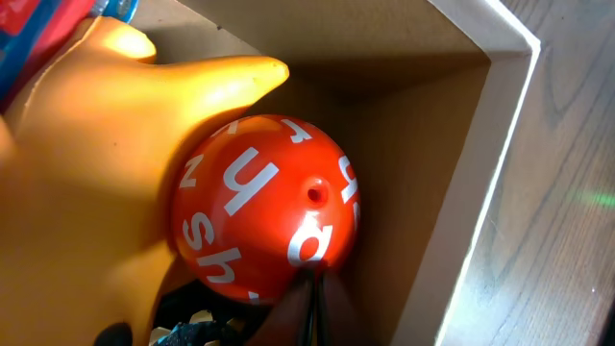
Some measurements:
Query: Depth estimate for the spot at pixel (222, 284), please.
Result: 3.5 in or so.
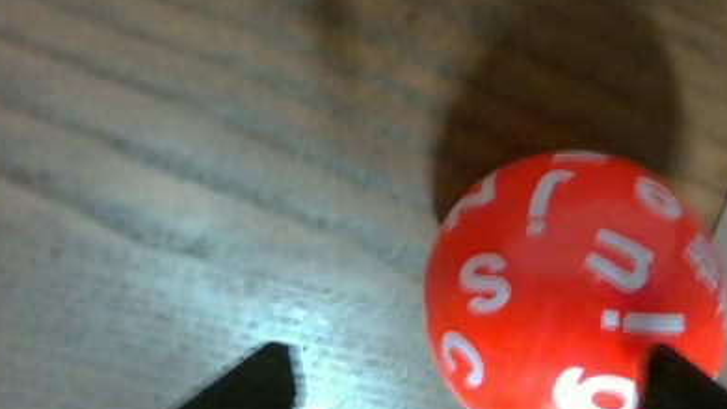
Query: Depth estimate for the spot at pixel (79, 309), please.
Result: 6.5 in or so.
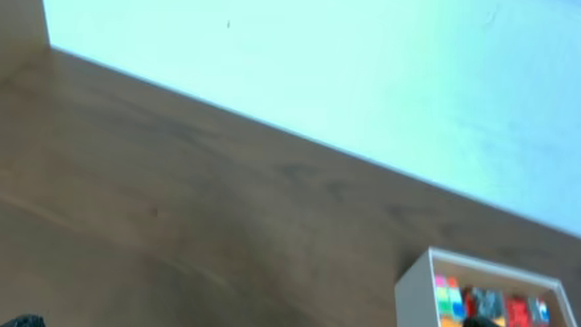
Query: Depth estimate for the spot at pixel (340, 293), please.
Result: 23.9 in or so.
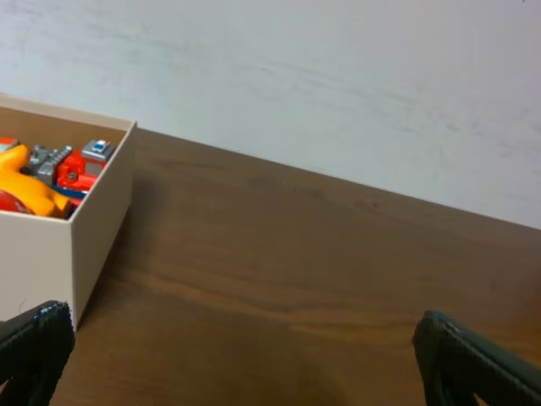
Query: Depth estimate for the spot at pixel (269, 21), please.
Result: 20.3 in or so.
